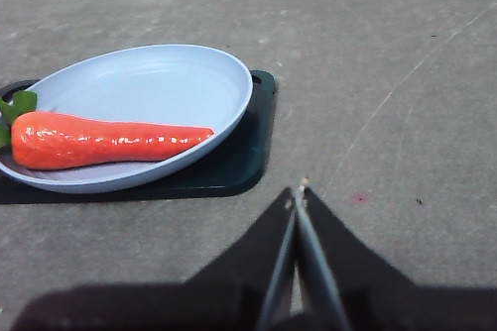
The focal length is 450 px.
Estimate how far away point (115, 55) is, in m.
0.426
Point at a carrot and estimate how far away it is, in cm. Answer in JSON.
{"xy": [49, 141], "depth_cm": 30.3}
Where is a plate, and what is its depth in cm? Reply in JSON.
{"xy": [180, 84], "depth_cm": 40.9}
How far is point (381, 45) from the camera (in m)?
0.475
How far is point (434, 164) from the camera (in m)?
0.315
